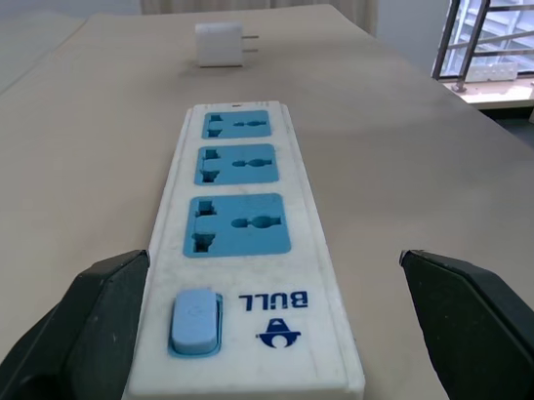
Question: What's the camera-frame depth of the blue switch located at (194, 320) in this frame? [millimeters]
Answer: 96 mm

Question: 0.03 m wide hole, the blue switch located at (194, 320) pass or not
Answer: yes

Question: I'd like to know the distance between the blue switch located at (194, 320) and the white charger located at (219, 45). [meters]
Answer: 0.342 m

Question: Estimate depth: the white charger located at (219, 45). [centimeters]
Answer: 36.9 cm

